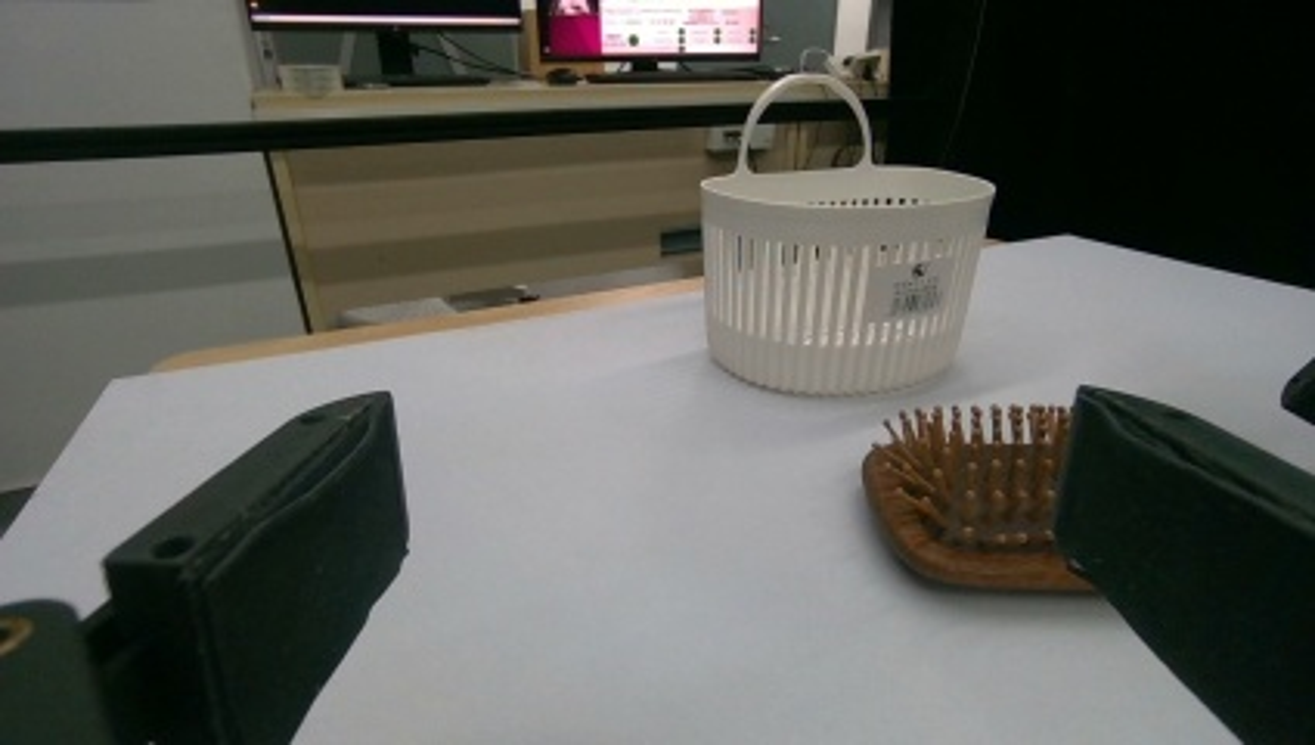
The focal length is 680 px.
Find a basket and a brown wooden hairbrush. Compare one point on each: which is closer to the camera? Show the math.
Basket: at (842, 246), depth ≈ 31.3 cm
Brown wooden hairbrush: at (959, 476), depth ≈ 23.4 cm
Compare the depths: 23.4 < 31.3
Closer to the camera: brown wooden hairbrush
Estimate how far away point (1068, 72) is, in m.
1.41
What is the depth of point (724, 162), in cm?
163.3
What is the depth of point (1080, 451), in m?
0.09
